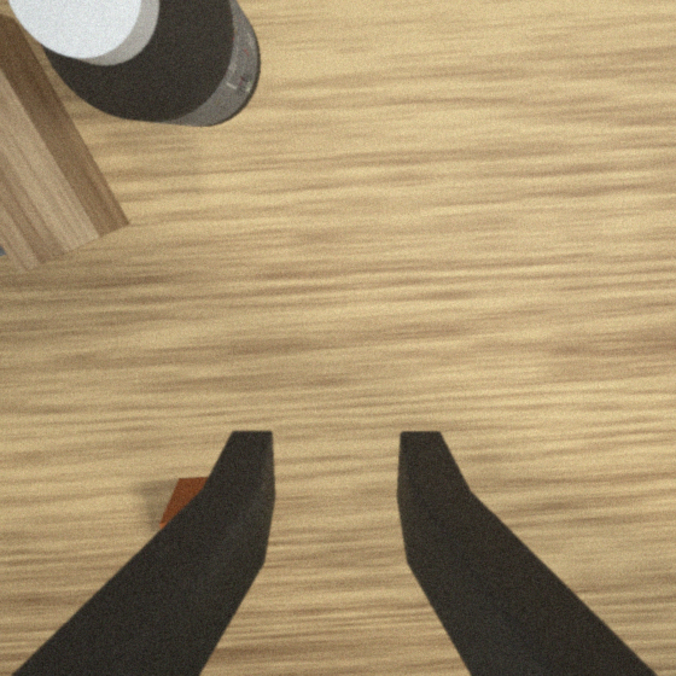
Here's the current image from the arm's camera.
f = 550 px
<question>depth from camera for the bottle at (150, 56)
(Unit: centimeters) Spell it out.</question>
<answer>Fourteen centimetres</answer>
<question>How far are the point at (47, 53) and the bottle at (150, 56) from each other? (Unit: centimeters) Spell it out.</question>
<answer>Four centimetres</answer>
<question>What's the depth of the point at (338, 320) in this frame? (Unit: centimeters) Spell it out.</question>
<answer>Twenty-eight centimetres</answer>
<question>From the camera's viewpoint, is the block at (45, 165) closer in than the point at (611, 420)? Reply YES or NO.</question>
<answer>YES</answer>
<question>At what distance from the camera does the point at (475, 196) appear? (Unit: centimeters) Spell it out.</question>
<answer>Twenty-six centimetres</answer>
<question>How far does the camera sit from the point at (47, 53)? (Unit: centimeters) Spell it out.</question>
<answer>Sixteen centimetres</answer>
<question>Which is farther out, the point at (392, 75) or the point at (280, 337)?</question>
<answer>The point at (280, 337)</answer>
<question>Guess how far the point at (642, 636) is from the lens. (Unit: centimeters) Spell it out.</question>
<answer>Thirty-six centimetres</answer>
